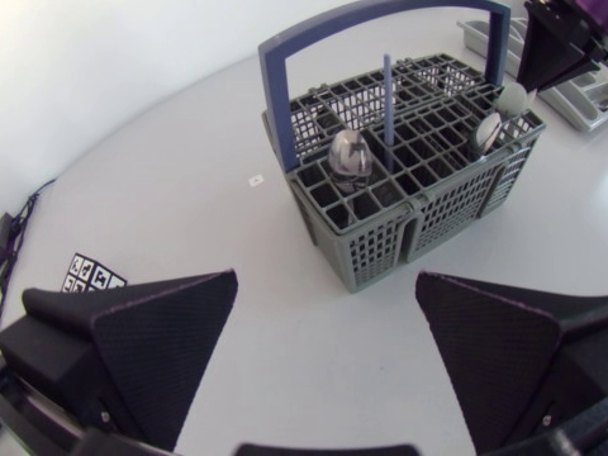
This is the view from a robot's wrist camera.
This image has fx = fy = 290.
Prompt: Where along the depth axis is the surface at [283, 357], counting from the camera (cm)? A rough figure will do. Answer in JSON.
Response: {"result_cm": 24}

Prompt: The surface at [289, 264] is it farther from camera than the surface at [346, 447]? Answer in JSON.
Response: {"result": true}

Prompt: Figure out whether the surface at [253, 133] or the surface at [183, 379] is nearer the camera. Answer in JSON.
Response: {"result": "surface at [183, 379]"}

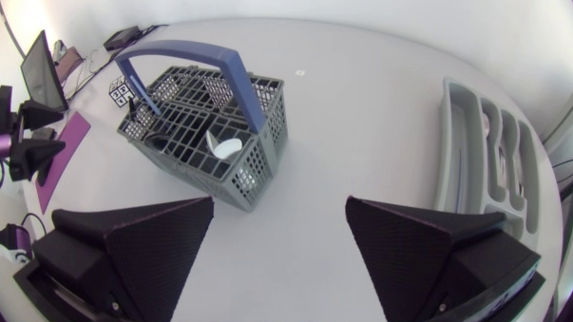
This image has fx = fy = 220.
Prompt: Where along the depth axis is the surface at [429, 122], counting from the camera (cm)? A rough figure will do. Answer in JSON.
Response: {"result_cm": 34}

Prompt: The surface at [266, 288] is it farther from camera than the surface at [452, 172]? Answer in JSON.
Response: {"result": false}

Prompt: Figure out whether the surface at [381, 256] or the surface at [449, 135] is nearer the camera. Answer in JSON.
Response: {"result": "surface at [381, 256]"}

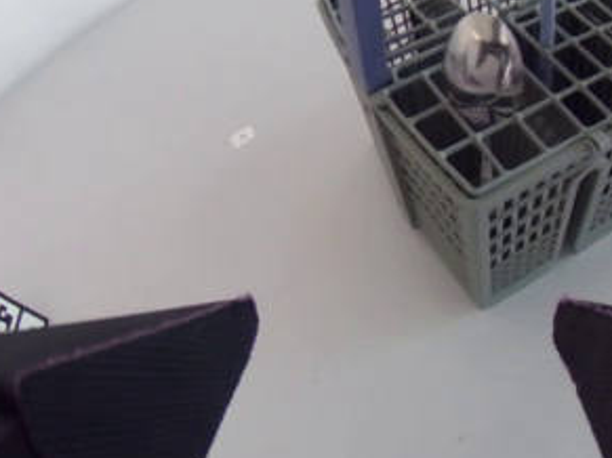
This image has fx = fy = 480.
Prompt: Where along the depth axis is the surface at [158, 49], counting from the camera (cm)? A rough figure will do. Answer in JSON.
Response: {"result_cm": 48}

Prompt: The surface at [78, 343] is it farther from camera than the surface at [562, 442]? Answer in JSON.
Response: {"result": false}

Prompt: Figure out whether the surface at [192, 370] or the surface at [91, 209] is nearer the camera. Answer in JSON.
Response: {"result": "surface at [192, 370]"}

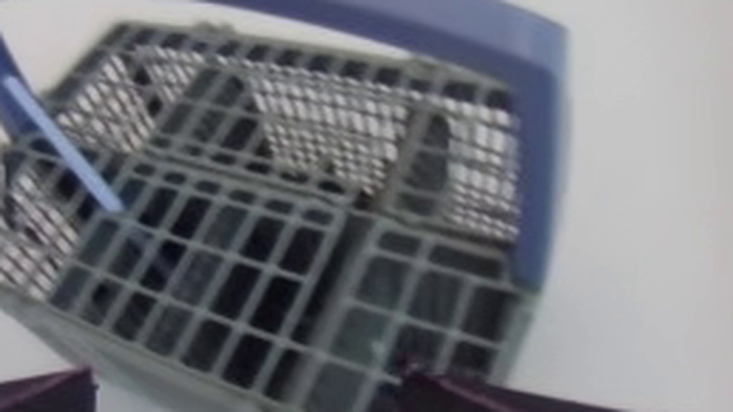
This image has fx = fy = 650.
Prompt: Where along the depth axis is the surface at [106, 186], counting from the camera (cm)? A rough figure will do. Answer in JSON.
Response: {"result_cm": 23}

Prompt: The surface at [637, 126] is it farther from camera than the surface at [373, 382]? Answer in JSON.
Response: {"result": true}

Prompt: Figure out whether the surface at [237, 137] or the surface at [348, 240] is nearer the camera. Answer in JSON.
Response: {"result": "surface at [348, 240]"}

